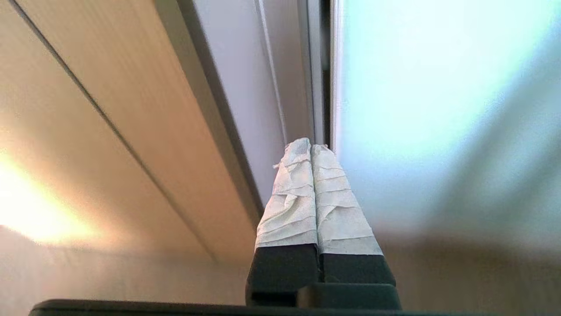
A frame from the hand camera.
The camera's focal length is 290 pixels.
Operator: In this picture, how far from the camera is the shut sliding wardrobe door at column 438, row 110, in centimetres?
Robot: Approximately 48.6 centimetres.
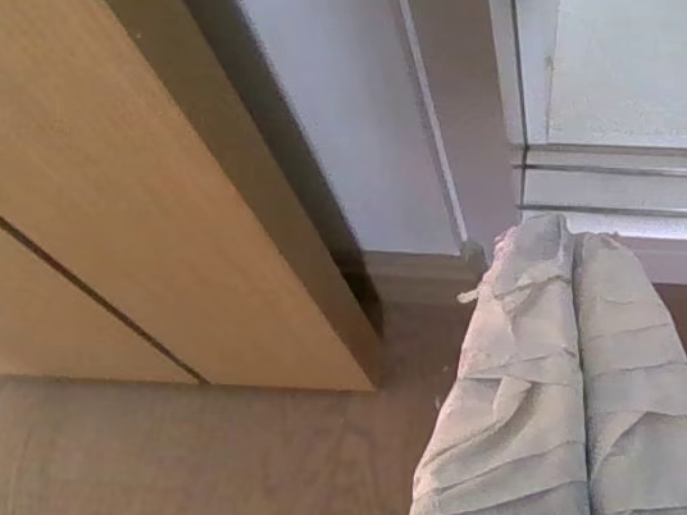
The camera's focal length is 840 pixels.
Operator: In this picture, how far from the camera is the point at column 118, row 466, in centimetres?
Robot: Approximately 75.8 centimetres.
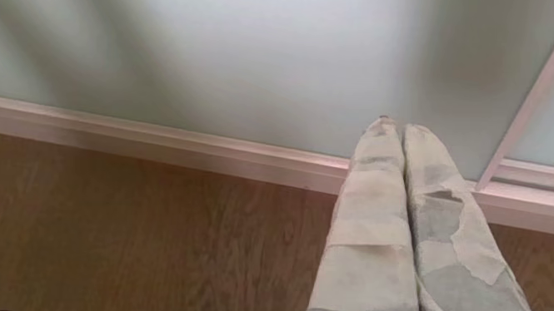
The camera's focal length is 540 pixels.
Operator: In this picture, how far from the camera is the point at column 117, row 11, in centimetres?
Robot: Approximately 53.4 centimetres.
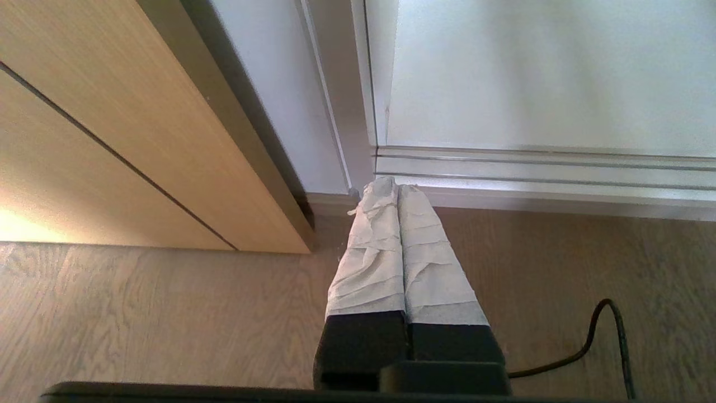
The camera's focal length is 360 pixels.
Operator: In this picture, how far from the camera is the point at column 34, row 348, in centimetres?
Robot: Approximately 69.5 centimetres.
